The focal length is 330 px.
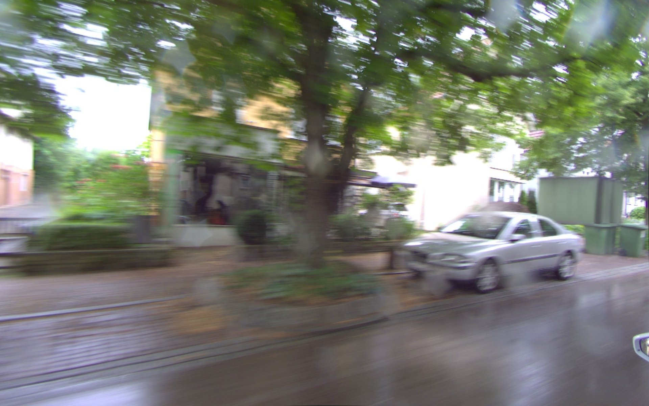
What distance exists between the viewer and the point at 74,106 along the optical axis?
6.28 m

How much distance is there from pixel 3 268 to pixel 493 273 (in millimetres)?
9156

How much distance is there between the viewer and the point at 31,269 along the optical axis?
6.11m

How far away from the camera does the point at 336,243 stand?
30.7ft

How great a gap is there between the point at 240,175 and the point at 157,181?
8.12m

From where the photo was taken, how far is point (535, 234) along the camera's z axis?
681cm

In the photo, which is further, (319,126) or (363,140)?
(363,140)

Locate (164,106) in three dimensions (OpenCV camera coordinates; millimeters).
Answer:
(-2566, -1493, 5246)

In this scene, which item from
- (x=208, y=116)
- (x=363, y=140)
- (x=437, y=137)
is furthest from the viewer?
(x=363, y=140)

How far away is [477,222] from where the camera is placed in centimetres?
844

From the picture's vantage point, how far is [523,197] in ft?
56.3

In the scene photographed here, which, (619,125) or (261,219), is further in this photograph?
(619,125)

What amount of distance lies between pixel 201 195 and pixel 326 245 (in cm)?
648

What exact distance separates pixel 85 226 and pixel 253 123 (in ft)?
17.8

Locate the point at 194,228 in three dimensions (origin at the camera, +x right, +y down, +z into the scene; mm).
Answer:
(-3888, 637, 9762)

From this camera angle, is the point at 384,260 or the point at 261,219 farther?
the point at 261,219

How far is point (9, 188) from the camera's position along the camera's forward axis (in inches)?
792

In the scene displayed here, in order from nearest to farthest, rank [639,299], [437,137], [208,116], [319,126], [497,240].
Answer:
[319,126]
[497,240]
[208,116]
[437,137]
[639,299]

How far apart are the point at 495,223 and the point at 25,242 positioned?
34.9 ft

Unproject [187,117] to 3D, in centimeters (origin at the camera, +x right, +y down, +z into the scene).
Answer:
(-399, -241, 950)

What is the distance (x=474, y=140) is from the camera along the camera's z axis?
31.2 ft

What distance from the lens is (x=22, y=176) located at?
22772mm

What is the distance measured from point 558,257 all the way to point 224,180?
43.5 feet
